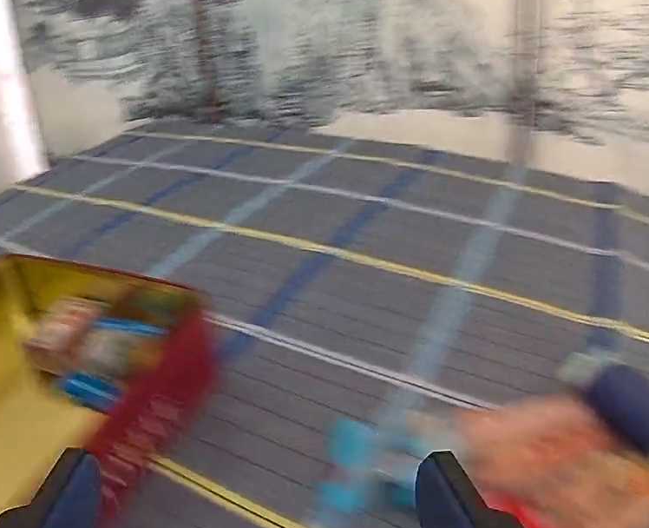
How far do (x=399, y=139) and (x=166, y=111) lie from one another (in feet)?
1.39

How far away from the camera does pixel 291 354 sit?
1.016ft

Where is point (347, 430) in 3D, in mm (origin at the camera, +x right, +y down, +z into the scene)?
(11, 74, 232)

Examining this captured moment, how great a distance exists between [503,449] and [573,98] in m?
0.59

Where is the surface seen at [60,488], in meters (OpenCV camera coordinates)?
(-0.047, 0.040, 0.082)

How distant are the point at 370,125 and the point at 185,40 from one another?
34.3 centimetres

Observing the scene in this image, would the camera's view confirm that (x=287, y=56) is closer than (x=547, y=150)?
No

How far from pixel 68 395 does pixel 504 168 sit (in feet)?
1.66

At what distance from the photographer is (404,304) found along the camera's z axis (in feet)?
1.16

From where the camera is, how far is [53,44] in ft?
3.01

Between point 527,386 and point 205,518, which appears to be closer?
point 205,518

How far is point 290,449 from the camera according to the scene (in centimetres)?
24.7

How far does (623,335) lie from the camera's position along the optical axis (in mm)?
317

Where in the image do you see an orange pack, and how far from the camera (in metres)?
[556,472], 0.201 metres

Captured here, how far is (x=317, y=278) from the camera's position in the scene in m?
0.38

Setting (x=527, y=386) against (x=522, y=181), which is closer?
(x=527, y=386)

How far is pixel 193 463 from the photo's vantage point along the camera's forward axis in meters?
0.24

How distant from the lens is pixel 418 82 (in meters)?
0.73
